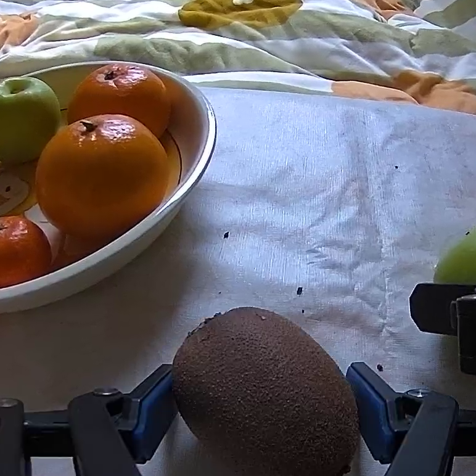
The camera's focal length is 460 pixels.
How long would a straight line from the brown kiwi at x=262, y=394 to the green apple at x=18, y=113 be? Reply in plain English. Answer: Straight line: 204 mm.
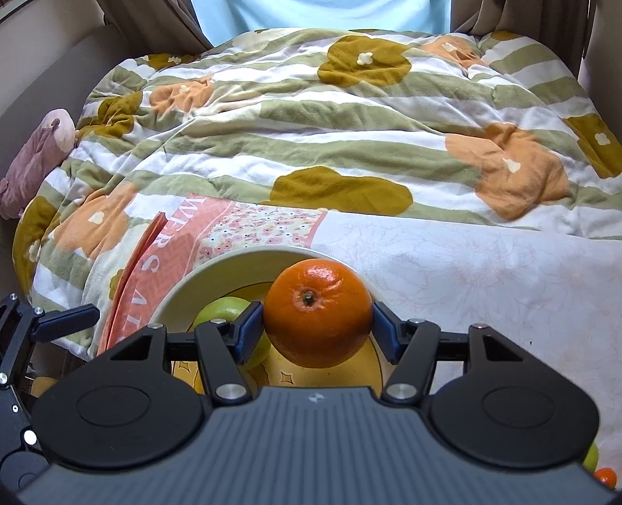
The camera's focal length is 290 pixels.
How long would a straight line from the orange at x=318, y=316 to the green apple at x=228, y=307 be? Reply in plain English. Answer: Straight line: 67 mm.
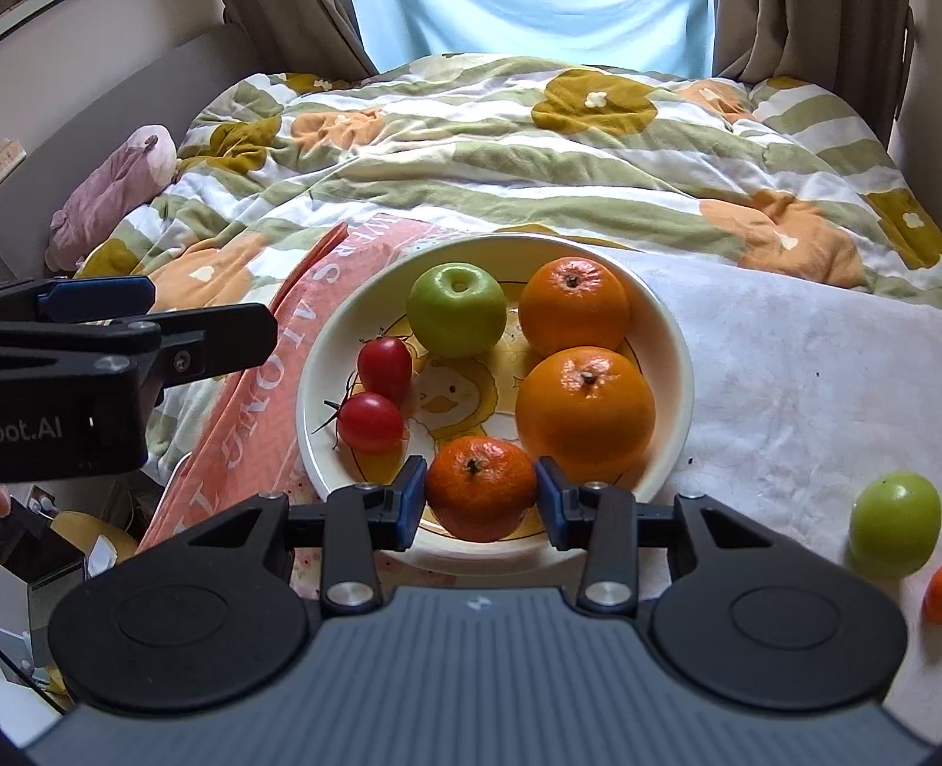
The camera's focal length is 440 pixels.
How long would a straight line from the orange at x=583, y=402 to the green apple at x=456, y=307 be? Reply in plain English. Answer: Straight line: 83 mm.
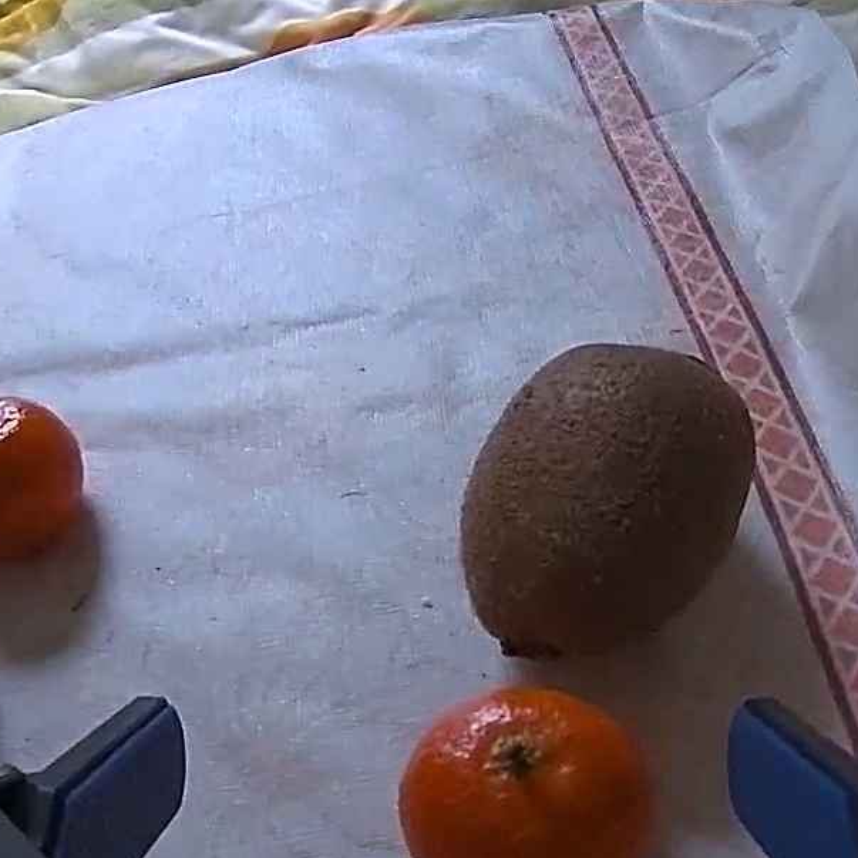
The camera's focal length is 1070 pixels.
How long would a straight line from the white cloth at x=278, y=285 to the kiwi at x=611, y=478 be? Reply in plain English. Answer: Straight line: 148 mm.
